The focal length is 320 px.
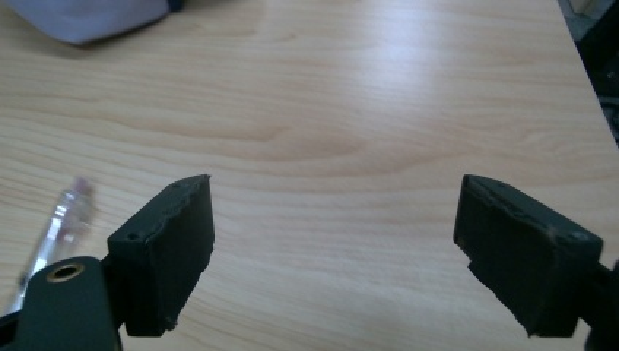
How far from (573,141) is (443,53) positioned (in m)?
0.104

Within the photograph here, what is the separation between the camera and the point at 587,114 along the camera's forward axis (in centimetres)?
20.3

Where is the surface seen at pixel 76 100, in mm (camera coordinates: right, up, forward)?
(-160, 53, 218)

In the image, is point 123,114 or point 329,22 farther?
point 329,22

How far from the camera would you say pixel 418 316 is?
0.466 feet

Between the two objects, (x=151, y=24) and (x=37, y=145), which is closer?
(x=37, y=145)

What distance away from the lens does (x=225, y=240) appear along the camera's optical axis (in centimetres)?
16.2

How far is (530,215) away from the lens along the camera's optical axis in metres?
0.070

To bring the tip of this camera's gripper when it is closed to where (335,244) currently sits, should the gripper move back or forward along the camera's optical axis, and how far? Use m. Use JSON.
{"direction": "forward", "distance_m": 0.048}

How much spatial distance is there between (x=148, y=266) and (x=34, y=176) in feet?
0.580

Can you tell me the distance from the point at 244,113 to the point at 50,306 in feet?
0.548

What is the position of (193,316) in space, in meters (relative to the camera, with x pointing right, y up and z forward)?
(-0.052, -0.064, 0.143)

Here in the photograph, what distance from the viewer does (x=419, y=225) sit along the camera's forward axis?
6.50 inches

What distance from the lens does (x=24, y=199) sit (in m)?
0.176

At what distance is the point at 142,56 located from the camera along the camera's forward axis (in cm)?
24.3

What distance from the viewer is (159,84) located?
0.226 meters

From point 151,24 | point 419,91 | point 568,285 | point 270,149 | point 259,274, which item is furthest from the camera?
point 151,24

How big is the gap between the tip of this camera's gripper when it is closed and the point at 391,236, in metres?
0.064

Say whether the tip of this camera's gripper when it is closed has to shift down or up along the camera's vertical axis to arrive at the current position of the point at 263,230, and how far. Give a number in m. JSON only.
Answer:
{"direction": "down", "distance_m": 0.020}

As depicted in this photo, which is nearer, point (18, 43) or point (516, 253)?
point (516, 253)

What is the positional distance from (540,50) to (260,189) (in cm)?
23.5

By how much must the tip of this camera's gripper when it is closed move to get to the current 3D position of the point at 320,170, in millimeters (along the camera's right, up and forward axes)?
(-2, 12, 72)

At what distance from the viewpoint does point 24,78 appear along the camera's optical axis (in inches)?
9.13

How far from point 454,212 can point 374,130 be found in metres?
0.067

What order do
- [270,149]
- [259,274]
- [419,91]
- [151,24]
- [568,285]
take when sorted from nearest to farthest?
1. [568,285]
2. [259,274]
3. [270,149]
4. [419,91]
5. [151,24]

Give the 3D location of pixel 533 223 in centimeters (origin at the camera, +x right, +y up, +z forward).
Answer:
(4.8, -1.0, 6.8)

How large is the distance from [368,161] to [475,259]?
4.17 inches
